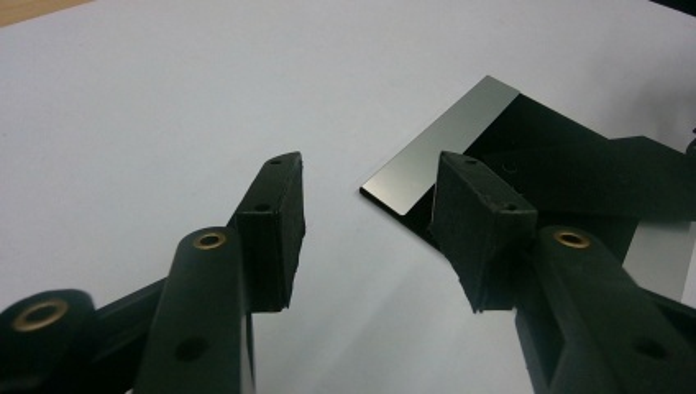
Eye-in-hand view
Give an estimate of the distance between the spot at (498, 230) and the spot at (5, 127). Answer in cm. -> about 26.4 cm
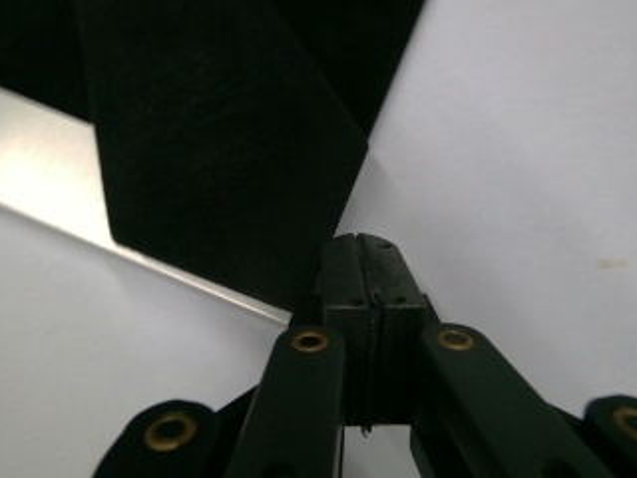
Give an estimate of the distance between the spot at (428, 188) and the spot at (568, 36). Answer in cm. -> about 7.8 cm
